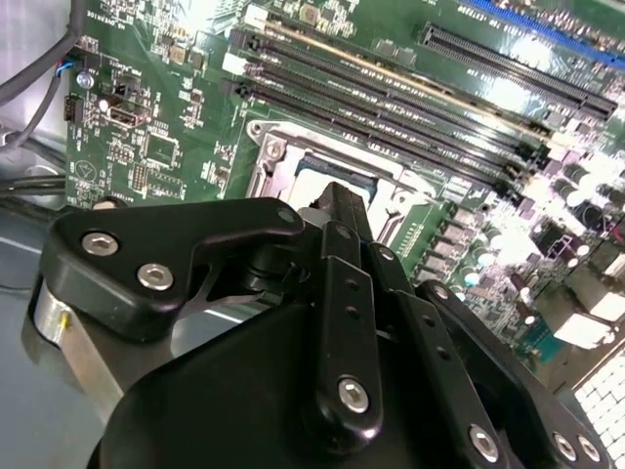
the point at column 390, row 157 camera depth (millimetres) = 196
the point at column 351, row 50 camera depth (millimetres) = 174
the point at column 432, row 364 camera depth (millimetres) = 80
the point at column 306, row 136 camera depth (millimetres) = 194
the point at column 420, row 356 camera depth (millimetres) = 84
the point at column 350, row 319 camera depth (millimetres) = 82
